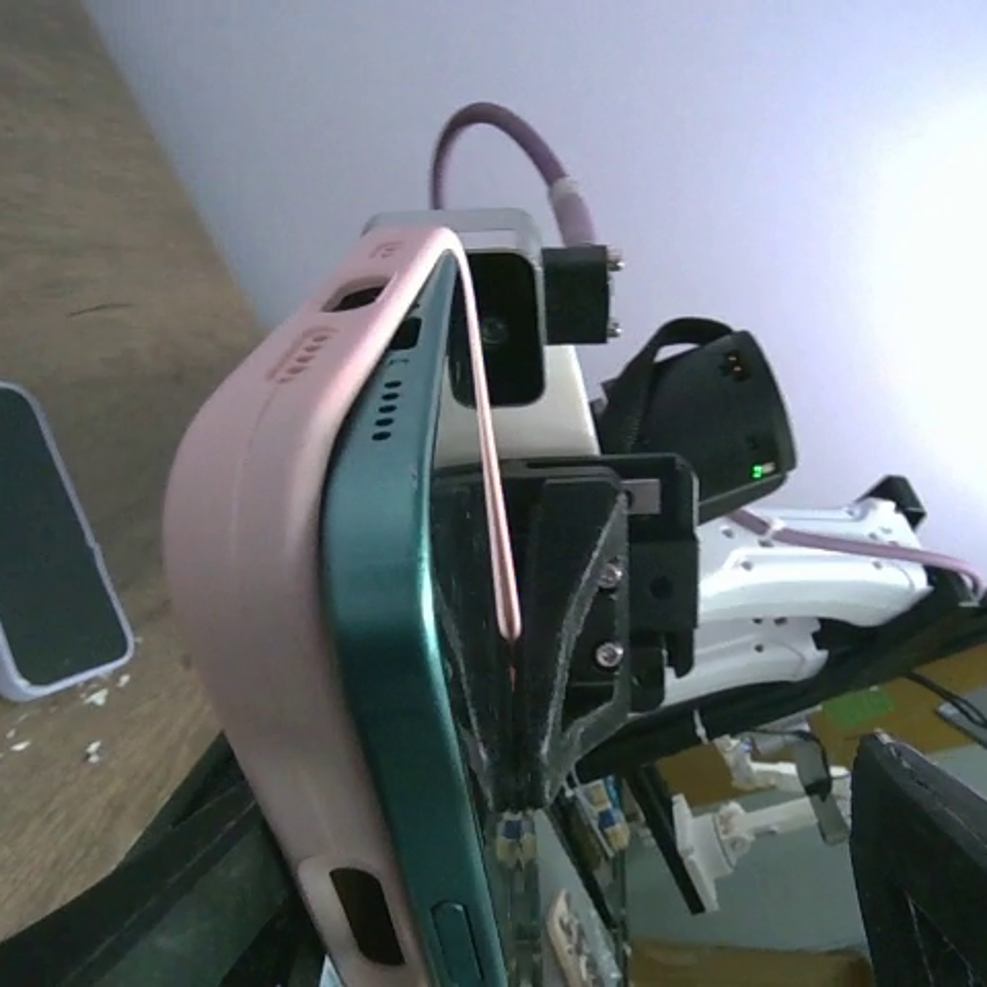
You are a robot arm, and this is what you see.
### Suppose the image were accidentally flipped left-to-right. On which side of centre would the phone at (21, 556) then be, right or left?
Right

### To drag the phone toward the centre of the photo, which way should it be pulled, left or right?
Right

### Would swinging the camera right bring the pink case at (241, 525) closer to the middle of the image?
No

